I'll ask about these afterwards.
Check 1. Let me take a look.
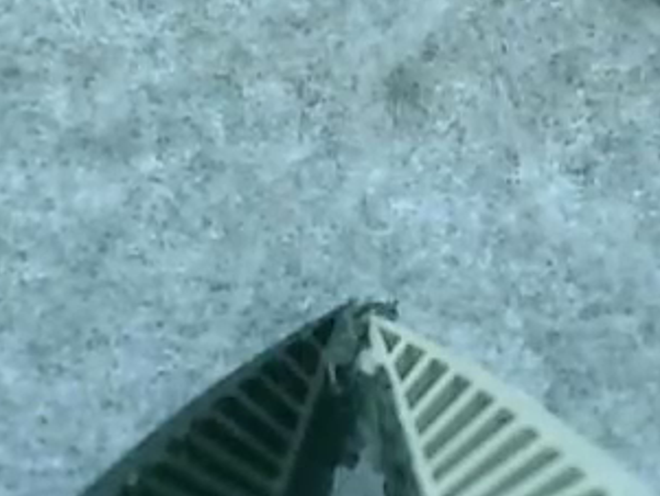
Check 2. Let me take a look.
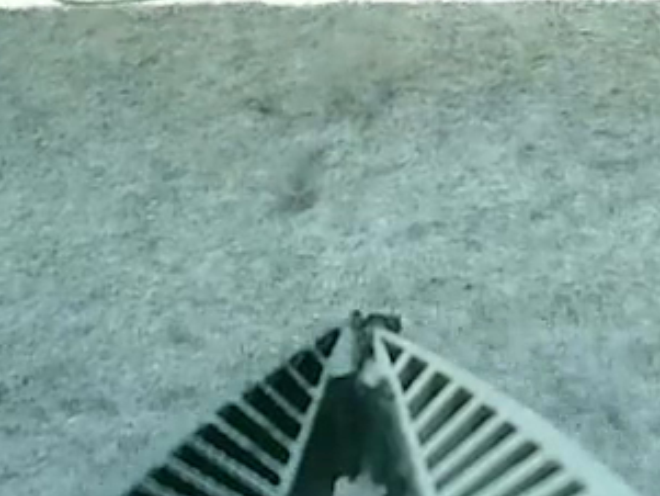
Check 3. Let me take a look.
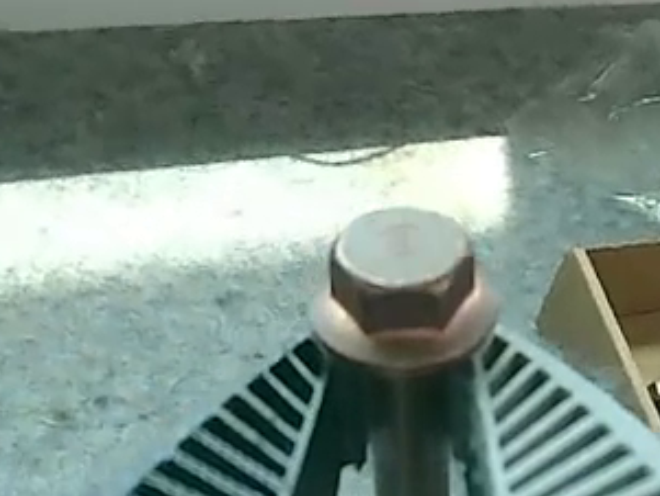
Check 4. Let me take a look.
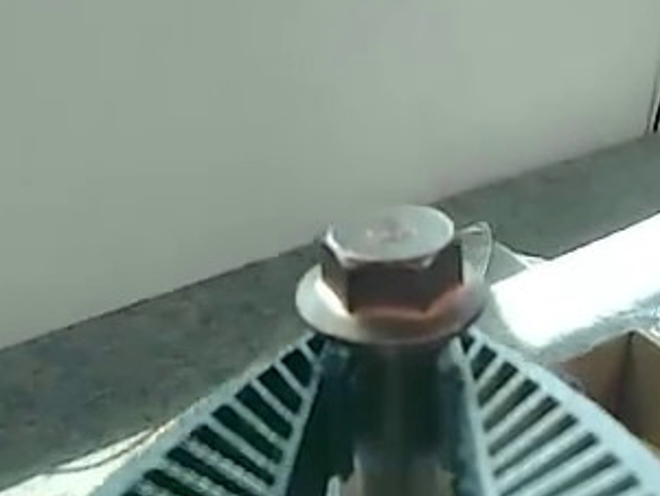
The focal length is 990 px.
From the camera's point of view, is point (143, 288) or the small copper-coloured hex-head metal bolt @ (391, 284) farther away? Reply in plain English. My answer is point (143, 288).
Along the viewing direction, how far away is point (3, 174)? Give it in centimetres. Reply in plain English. Depth: 48.6 cm.
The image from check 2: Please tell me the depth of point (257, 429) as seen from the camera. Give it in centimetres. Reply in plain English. 11.1 cm, roughly.
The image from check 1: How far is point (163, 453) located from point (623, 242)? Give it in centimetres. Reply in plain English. Estimated: 6.8 cm.
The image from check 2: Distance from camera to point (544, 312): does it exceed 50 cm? No
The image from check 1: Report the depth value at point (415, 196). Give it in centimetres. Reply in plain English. Roughly 13.7 cm.
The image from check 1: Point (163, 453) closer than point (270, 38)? Yes
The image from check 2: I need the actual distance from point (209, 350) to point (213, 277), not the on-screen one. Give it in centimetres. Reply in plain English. About 2.4 cm apart.
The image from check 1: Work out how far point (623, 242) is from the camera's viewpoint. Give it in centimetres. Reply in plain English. Estimated at 13.3 cm.
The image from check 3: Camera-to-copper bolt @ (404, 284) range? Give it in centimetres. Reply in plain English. The copper bolt @ (404, 284) sits about 10.9 cm away.
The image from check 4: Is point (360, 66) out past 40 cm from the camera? Yes
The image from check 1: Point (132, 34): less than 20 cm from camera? Yes
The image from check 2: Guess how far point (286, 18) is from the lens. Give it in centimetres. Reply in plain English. Estimated at 35.1 cm.
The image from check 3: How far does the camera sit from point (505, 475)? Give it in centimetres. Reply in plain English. 9.8 cm from the camera.
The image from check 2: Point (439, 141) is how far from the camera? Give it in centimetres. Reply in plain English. 29.4 cm.
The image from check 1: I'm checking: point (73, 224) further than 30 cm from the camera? No
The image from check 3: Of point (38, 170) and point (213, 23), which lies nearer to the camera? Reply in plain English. That would be point (38, 170).
